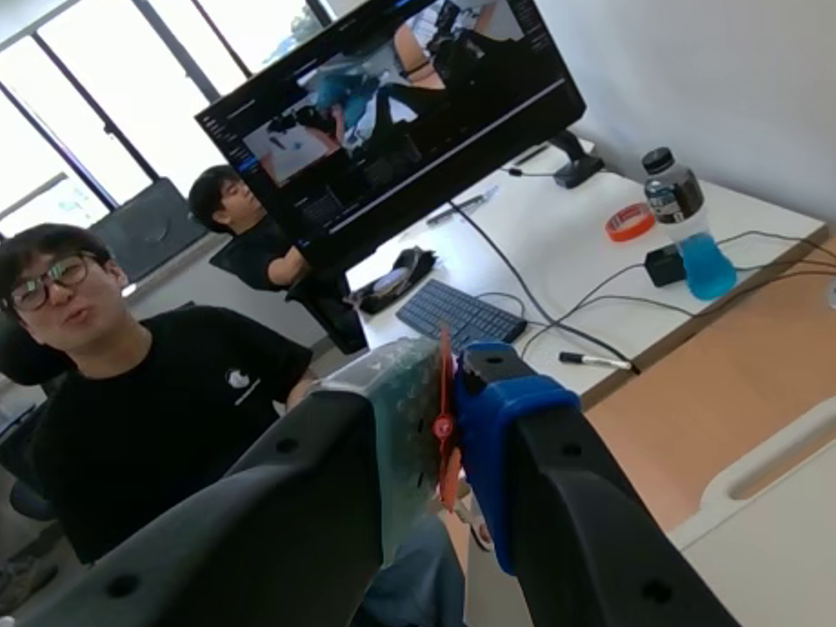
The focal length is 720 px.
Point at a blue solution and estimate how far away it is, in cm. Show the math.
Location: (709, 268)
Opposite edges: (690, 236), (720, 295)
Size in pixels = sqrt((720 - 690)^2 + (295 - 236)^2) = 66 px
Actual size: about 9.5 cm
Depth = focal length * actual size / size in pixels = 720 * 9.5 / 66 = 103.6 cm
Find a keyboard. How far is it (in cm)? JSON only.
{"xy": [438, 304], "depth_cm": 141.5}
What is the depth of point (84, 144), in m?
3.028
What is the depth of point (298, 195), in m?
1.293
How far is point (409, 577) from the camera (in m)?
1.227
